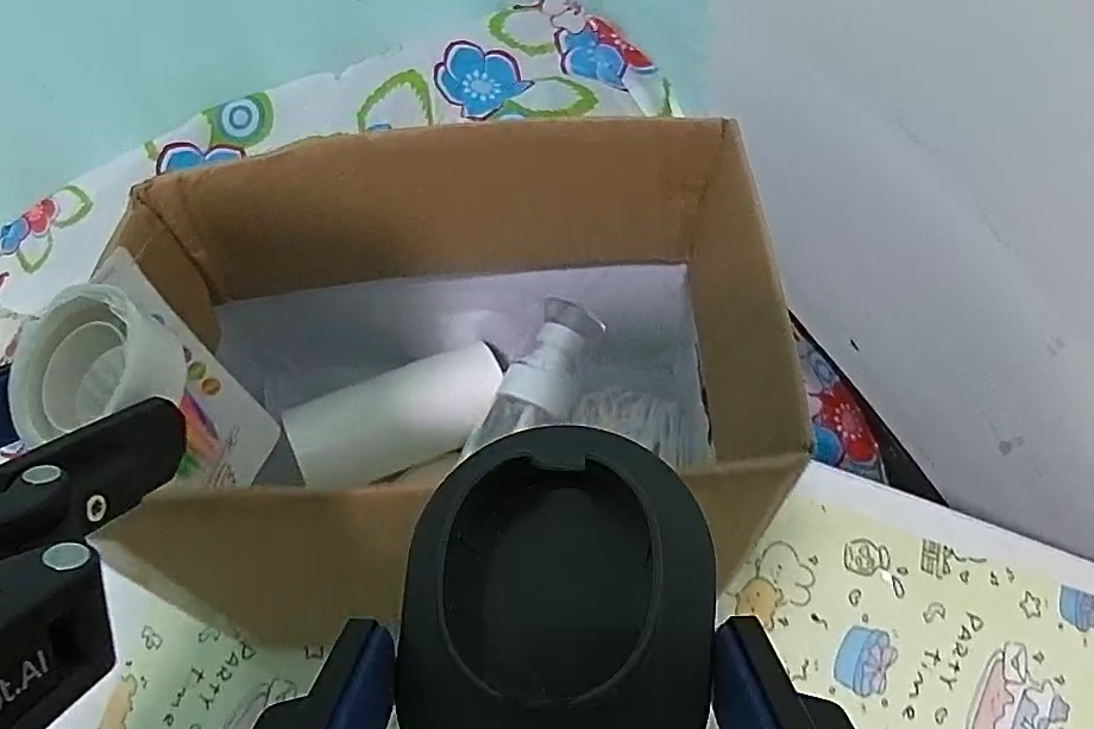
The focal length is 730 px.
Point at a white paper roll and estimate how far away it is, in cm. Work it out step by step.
Position in the image: (410, 415)
Endpoints: (297, 457), (499, 381)
Size in the image = √((499 - 297)² + (457 - 381)²) = 216 px
Actual size ≈ 10.7 cm
Distance = focal length · actual size / size in the image = 730 · 10.7 / 216 = 36.2 cm
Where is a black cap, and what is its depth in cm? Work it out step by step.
Position in the image: (561, 571)
Endpoints: (401, 625), (709, 642)
Size in the image = √((709 - 401)² + (642 - 625)²) = 308 px
Actual size ≈ 4.9 cm
Distance = focal length · actual size / size in the image = 730 · 4.9 / 308 = 11.6 cm
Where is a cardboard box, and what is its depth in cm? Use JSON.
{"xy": [364, 190], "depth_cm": 27.8}
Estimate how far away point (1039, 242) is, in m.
0.291
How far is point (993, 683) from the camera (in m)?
0.288
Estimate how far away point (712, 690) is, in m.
0.110
